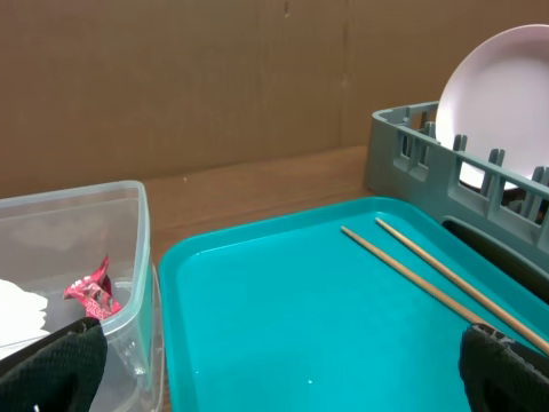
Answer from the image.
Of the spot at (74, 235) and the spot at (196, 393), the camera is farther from the spot at (74, 235).
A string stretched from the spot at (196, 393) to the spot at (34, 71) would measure 46.1 centimeters.
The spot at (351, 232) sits 41.6 centimeters from the camera.
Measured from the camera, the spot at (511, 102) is 42.6 centimeters away.
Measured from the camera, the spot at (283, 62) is 56.9 centimeters away.
